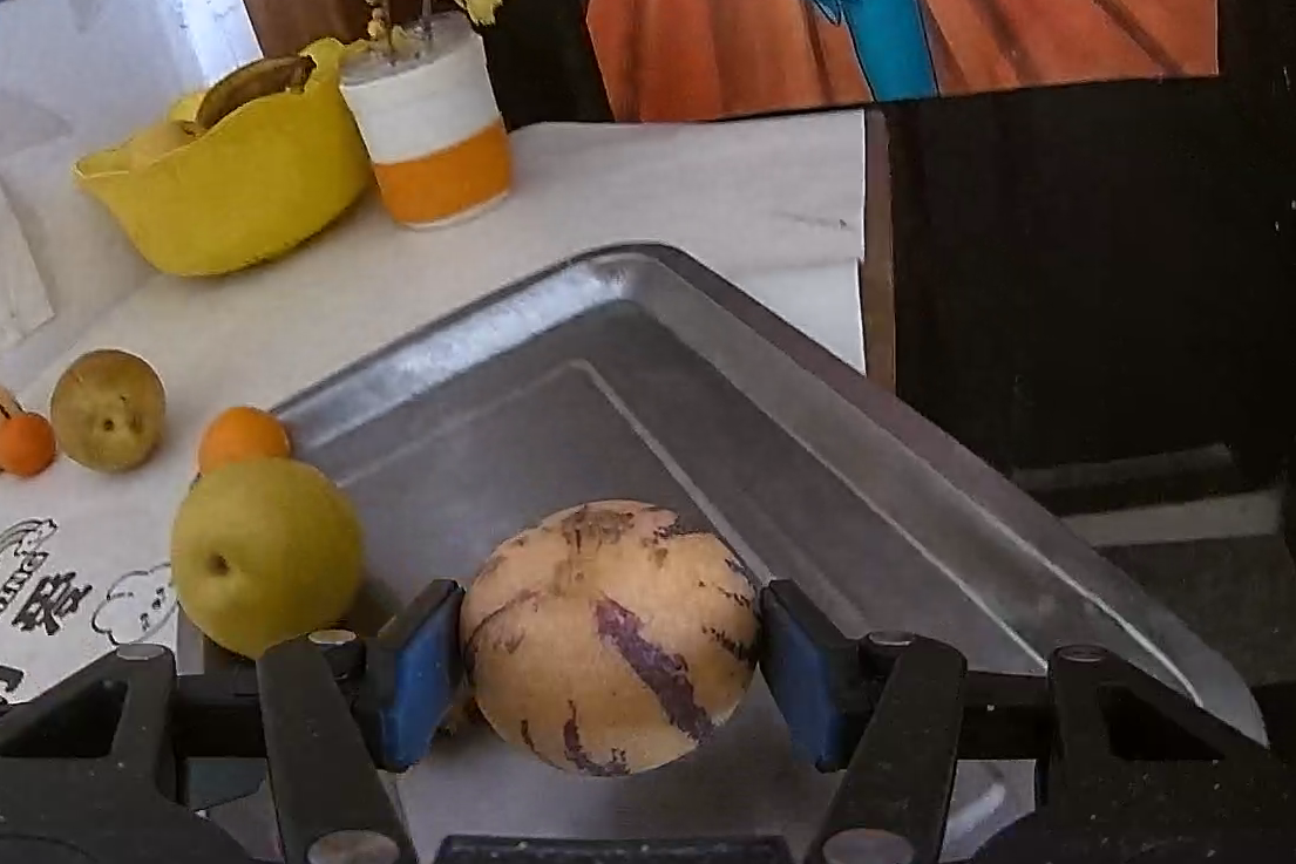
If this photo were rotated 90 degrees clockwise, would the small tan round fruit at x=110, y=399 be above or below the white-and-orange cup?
above

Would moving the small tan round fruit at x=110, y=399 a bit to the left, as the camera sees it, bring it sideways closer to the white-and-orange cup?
no

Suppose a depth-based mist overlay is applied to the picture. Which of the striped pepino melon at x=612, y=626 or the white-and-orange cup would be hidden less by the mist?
the striped pepino melon

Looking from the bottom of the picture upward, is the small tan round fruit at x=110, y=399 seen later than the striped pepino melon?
yes

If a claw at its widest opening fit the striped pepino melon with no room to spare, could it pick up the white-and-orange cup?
no

